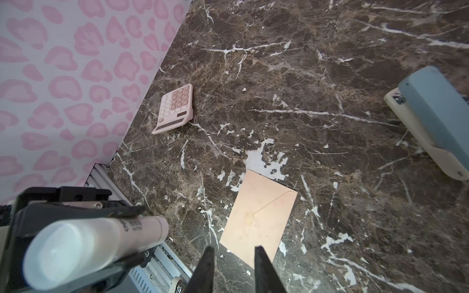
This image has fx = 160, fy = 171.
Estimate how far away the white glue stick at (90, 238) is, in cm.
7.8
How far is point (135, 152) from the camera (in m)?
0.54
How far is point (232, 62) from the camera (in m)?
0.46
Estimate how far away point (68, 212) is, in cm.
11.1
